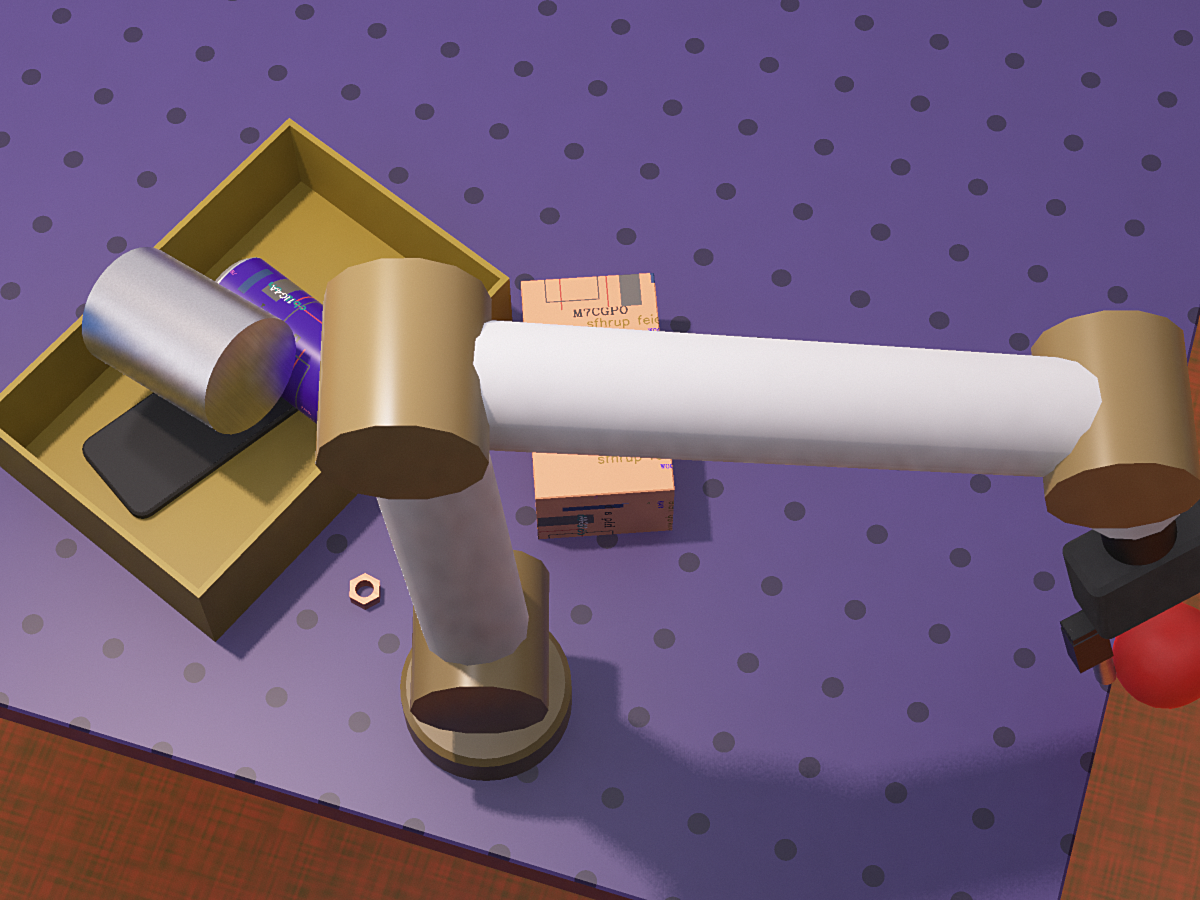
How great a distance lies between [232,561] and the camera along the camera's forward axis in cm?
158.9

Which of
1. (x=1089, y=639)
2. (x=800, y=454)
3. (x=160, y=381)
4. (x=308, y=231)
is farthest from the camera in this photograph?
(x=308, y=231)

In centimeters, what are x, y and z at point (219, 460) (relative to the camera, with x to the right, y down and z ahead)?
(-25.6, 0.7, 169.2)

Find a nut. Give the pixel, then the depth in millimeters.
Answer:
[361,583], 1658 millimeters

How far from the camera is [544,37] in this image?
73.08 inches

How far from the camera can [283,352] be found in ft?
5.345

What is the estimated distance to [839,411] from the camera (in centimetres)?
126.4

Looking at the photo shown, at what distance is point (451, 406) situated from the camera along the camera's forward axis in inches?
46.52

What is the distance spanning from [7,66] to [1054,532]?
82.8 cm

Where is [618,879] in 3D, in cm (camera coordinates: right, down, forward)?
(1.2, 26.9, 157.5)

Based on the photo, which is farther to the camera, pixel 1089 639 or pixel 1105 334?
pixel 1089 639

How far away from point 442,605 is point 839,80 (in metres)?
0.623

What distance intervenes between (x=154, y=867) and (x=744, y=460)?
44.26 inches

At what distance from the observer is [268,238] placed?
5.832 ft

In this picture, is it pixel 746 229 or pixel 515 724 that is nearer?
pixel 515 724

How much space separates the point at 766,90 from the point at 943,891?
23.87 inches

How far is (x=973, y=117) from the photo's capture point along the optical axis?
182.4cm

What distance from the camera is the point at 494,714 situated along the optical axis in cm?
151.8
